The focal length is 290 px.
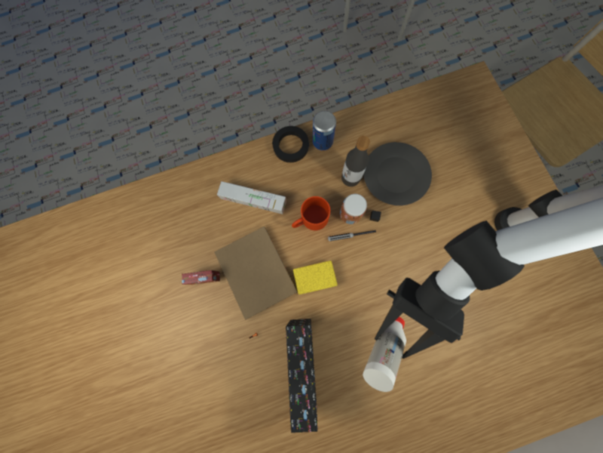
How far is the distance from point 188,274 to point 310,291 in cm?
33.7

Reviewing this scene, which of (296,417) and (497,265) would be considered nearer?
(497,265)

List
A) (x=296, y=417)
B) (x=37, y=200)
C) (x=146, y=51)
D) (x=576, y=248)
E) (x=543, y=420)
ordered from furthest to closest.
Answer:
(x=146, y=51), (x=37, y=200), (x=543, y=420), (x=296, y=417), (x=576, y=248)

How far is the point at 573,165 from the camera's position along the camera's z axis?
176.8 cm

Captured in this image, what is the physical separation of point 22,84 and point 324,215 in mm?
2514

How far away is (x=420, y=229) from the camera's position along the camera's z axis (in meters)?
0.868

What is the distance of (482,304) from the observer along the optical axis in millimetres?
818

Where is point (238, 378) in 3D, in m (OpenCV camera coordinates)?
(-0.174, 0.419, 0.803)

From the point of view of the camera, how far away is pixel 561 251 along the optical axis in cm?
34.8

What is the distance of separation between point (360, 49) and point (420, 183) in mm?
1546

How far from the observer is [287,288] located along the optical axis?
0.827m

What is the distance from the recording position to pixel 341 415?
0.775m

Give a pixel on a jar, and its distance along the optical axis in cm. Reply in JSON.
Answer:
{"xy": [353, 208], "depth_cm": 78.0}

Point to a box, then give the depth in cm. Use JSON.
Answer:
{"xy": [252, 197], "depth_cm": 86.5}

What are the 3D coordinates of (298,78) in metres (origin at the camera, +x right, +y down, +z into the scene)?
(-0.023, -0.999, 1.964)

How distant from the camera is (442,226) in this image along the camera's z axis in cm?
86.7

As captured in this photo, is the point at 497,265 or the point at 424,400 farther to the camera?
the point at 424,400

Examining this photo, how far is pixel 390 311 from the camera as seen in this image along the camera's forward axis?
20.09 inches

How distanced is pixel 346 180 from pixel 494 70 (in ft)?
5.857
